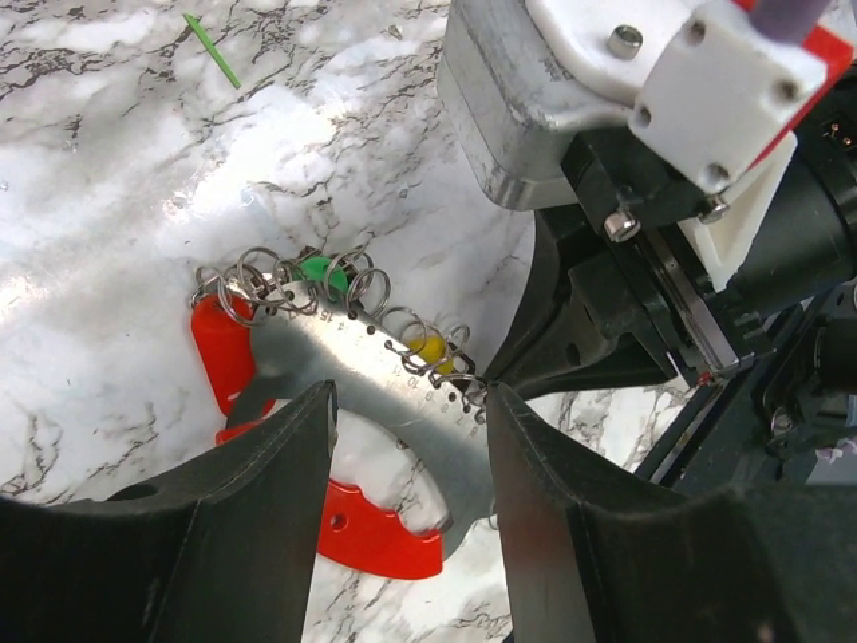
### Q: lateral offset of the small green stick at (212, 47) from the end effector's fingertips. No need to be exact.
left: 7 centimetres

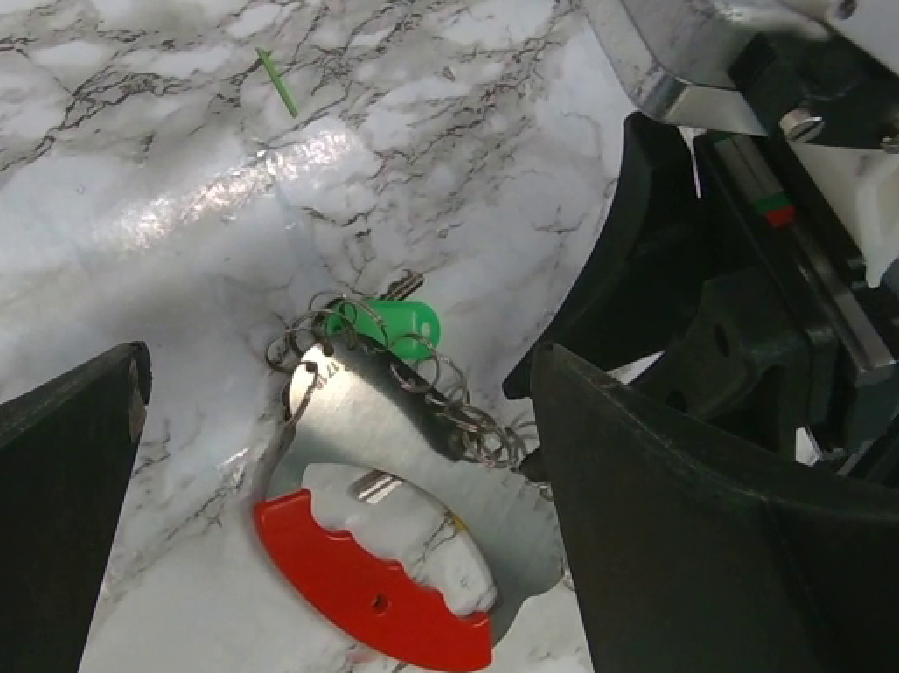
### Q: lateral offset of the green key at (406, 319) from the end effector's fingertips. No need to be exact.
right: 2 centimetres

